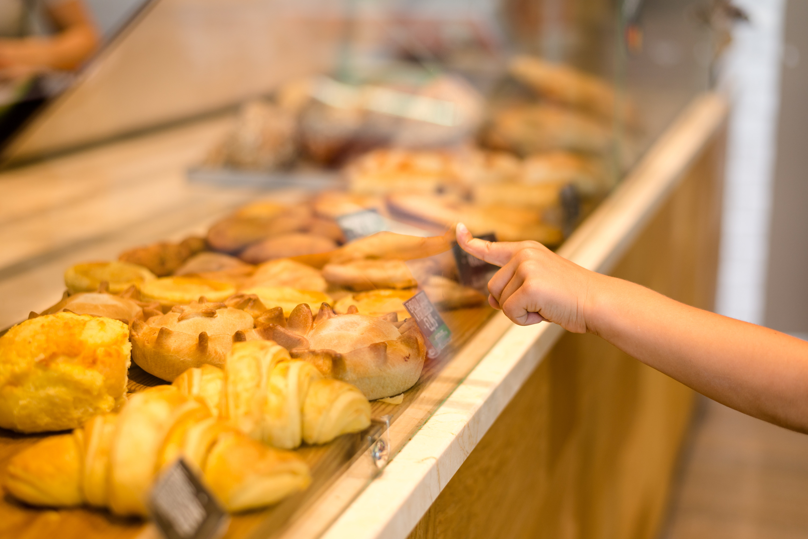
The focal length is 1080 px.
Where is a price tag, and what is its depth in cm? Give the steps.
Position in the image: (429, 322)
Edge pixels: (414, 295), (443, 349)
Size in pixels = √((443 − 414)² + (349 − 295)²) = 61 px
Actual size ≈ 5.1 cm
Distance from the camera = focal length × actual size ÷ size in pixels = 1080 × 5.1 ÷ 61 = 90.3 cm
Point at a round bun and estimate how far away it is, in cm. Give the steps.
Position in the image: (188, 338)
Edge pixels: (132, 354), (251, 320)
Size in pixels = √((251 − 132)² + (354 − 320)²) = 124 px
Actual size ≈ 9.8 cm
Distance from the camera = focal length × actual size ÷ size in pixels = 1080 × 9.8 ÷ 124 = 85.4 cm
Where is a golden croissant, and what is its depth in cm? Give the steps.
Position in the image: (277, 397)
Edge pixels: (183, 373), (369, 421)
Size in pixels = √((369 − 183)² + (421 − 373)²) = 192 px
Actual size ≈ 13.5 cm
Distance from the camera = focal length × actual size ÷ size in pixels = 1080 × 13.5 ÷ 192 = 75.9 cm
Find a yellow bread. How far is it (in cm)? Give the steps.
Position in the image: (355, 348)
Edge pixels: (263, 327), (422, 365)
Size in pixels = √((422 − 263)² + (365 − 327)²) = 163 px
Actual size ≈ 12.6 cm
Distance from the camera = focal length × actual size ÷ size in pixels = 1080 × 12.6 ÷ 163 = 83.5 cm
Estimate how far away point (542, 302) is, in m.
0.890
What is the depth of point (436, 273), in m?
0.970
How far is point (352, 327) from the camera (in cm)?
84.3
